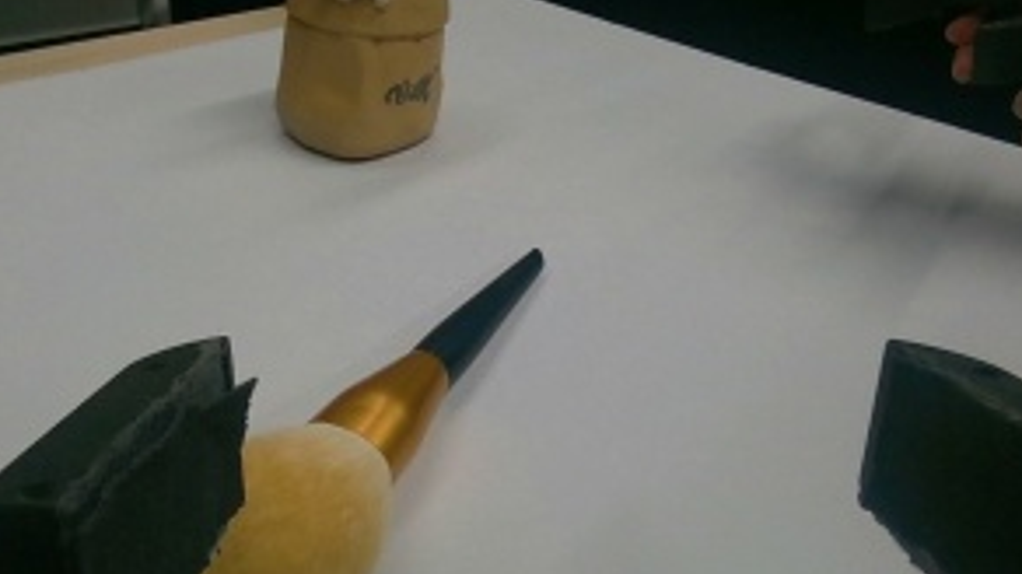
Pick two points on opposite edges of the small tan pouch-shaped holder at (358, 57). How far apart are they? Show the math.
Actual size ≈ 7.5 cm
Edges: (283, 55), (440, 67)
Size in the image = √((440 − 283)² + (67 − 55)²) = 157 px
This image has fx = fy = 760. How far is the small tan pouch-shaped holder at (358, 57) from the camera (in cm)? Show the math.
Distance = focal length × actual size ÷ size in the image = 760 × 7.5 ÷ 157 = 36.3 cm
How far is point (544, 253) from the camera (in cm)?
32.8
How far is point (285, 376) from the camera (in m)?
0.245
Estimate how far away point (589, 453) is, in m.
0.236
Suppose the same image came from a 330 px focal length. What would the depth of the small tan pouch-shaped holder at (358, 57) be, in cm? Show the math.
Distance = focal length × actual size ÷ size in the image = 330 × 7.5 ÷ 157 = 15.8 cm
